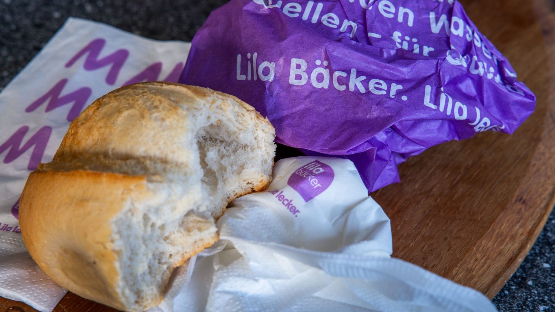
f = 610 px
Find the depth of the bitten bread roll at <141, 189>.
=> approx. 0.204 metres
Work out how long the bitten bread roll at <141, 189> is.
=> approx. 0.093 metres
